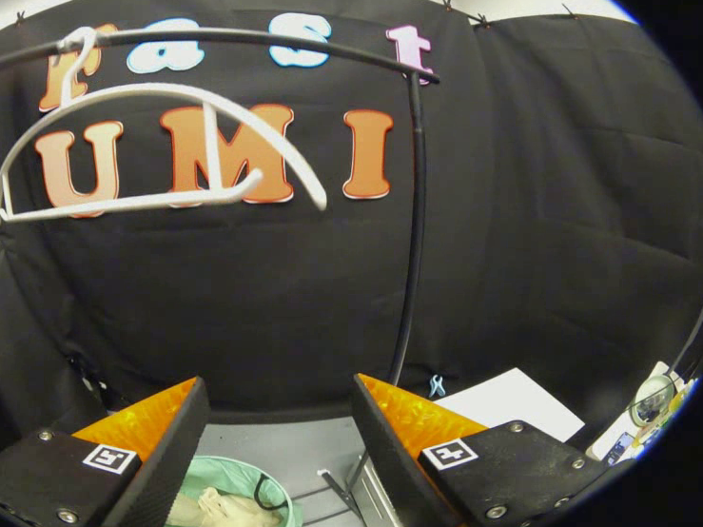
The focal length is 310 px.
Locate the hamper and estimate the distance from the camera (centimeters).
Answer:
(232, 475), 54.3 centimeters

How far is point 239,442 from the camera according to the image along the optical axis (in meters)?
1.082

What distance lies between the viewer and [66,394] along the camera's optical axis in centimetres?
68.9

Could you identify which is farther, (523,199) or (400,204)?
(523,199)

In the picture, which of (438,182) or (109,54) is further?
(438,182)

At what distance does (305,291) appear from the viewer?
3.317ft

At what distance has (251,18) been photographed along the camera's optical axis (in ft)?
1.994

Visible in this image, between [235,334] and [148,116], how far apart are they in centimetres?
86.1

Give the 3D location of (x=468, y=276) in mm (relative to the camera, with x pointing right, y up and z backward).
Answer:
(519, -68, -1263)

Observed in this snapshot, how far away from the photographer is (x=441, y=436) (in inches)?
3.53

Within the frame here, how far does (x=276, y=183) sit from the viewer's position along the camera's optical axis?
83.3cm

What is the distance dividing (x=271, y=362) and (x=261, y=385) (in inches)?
6.00

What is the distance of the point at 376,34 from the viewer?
75.3 centimetres

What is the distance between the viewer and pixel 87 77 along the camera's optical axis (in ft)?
1.542

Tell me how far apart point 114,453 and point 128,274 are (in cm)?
95.3

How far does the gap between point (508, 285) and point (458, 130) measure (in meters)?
0.808

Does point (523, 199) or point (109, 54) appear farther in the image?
point (523, 199)

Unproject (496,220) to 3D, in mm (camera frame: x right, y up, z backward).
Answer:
(638, 194, -1198)
